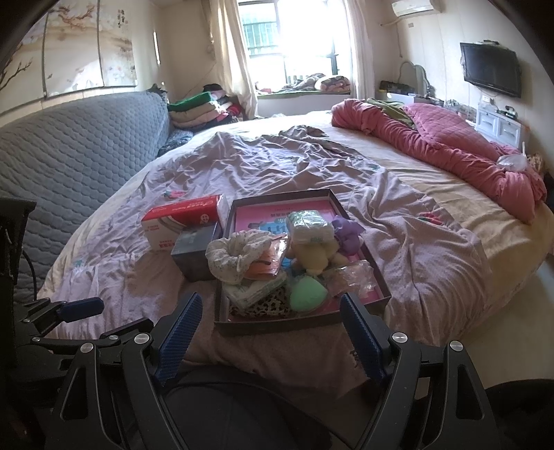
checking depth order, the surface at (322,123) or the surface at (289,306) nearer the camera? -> surface at (289,306)
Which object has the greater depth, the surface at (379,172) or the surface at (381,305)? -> surface at (379,172)
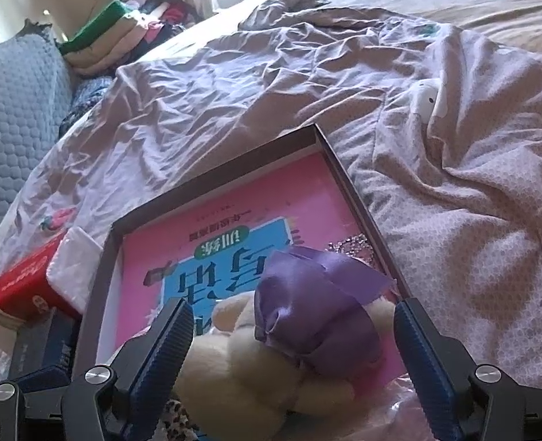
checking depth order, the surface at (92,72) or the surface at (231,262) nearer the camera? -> surface at (231,262)
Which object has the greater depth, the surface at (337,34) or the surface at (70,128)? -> surface at (70,128)
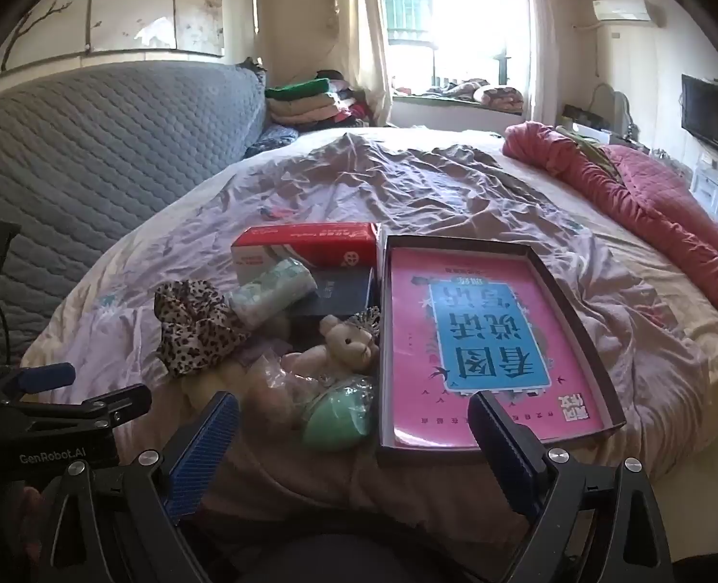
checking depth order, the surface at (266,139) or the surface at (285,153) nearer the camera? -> surface at (285,153)
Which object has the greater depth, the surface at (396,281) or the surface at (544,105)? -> surface at (544,105)
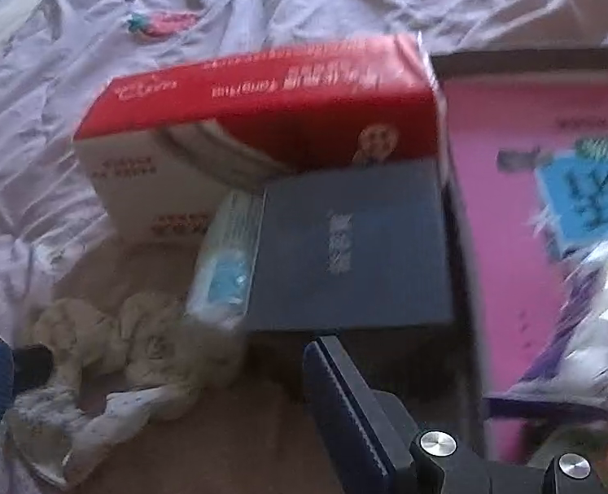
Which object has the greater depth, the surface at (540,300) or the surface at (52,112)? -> surface at (52,112)
